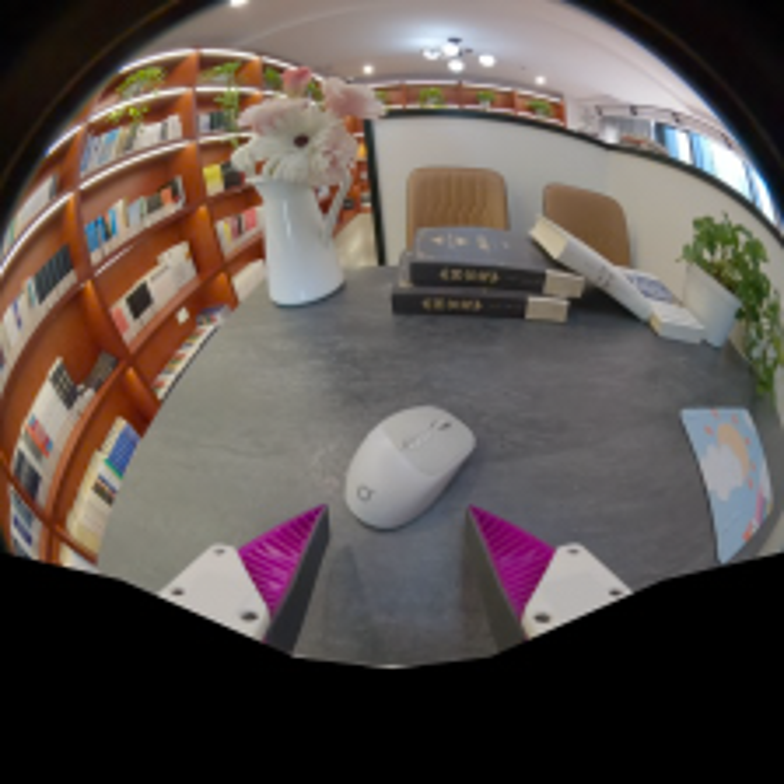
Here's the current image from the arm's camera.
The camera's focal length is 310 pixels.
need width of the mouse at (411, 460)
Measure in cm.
Probably around 6.2 cm.
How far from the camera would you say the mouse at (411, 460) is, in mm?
194 mm.
